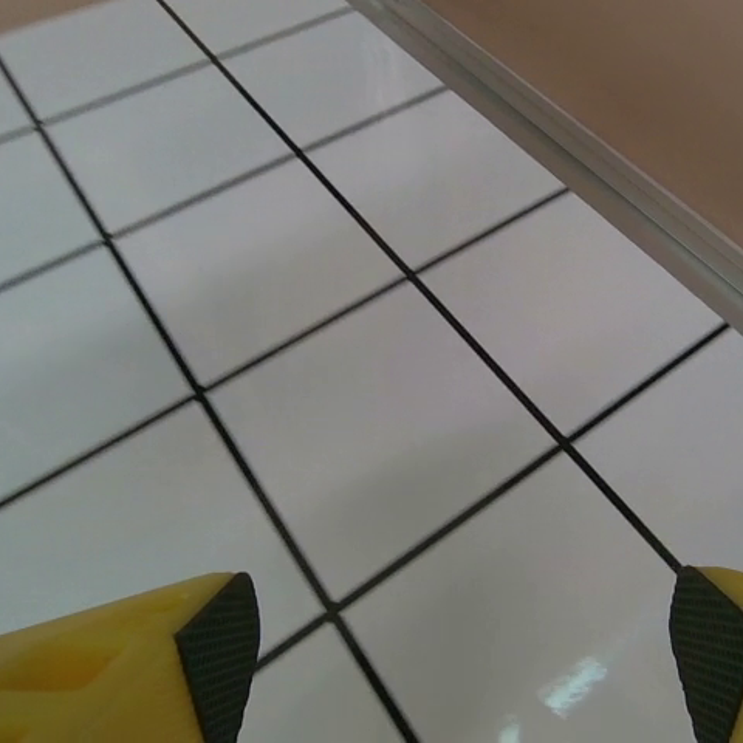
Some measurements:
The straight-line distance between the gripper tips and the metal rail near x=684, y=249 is 23 cm.
